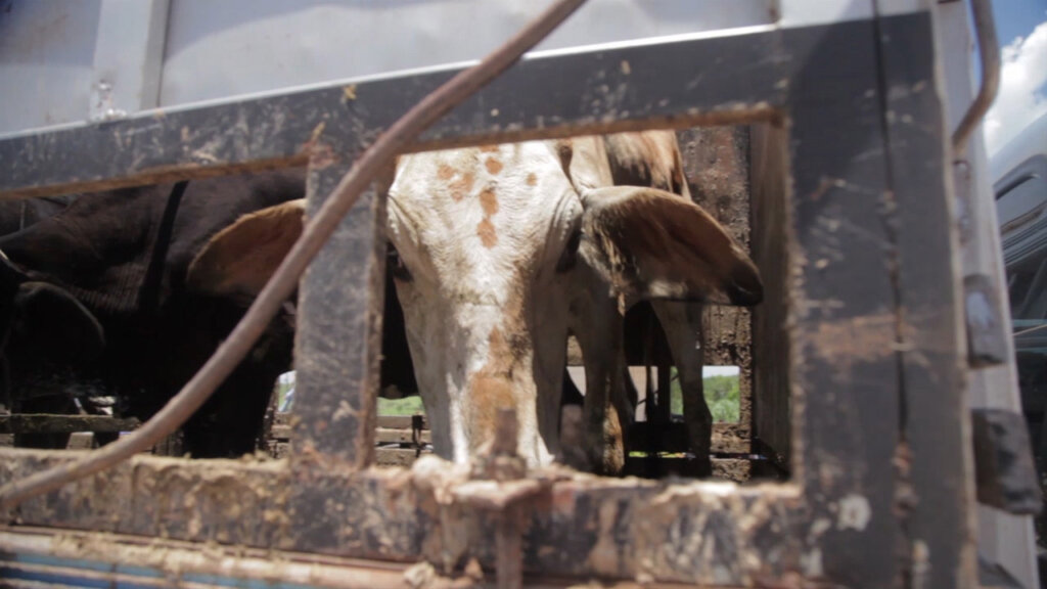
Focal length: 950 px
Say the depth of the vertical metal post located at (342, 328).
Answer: Approx. 101.6 centimeters
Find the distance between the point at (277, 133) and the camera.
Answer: Approx. 107.6 centimeters
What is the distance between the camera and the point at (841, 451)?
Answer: Approx. 89.4 centimeters
